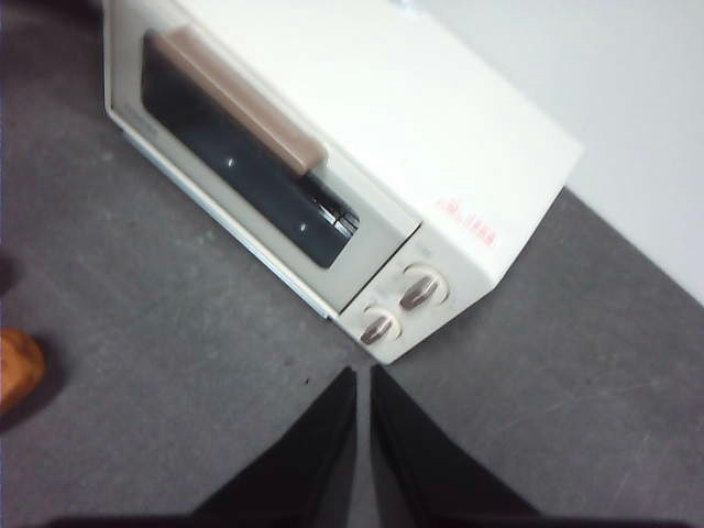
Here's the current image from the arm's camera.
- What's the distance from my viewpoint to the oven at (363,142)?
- 13.1 inches
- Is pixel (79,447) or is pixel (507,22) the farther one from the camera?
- pixel (507,22)
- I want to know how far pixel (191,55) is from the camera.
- 13.0 inches
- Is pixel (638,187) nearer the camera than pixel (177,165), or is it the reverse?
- pixel (177,165)
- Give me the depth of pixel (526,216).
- 14.3 inches
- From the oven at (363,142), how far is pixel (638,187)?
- 21.3 inches
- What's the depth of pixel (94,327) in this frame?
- 15.9 inches
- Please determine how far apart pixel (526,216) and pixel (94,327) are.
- 13.8 inches
